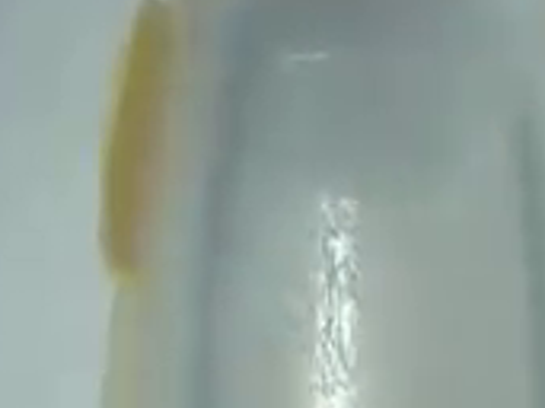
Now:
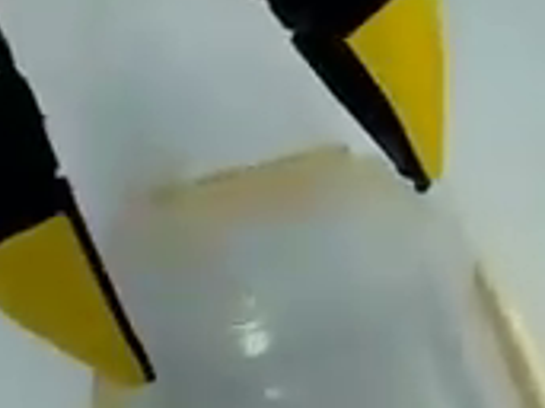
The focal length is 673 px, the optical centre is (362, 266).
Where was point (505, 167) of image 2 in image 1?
out of view
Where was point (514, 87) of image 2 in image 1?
out of view
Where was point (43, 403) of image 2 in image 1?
[119, 83]
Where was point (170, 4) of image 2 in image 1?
out of view
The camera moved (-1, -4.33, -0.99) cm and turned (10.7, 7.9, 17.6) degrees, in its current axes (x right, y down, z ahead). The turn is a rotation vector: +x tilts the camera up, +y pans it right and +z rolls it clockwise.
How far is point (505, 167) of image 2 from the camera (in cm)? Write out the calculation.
Match in image 1: out of view, so can't triangulate
Depth by eye ≈ 29.8 cm
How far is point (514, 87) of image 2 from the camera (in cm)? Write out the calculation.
Match in image 1: out of view, so can't triangulate
Depth by eye ≈ 32.6 cm
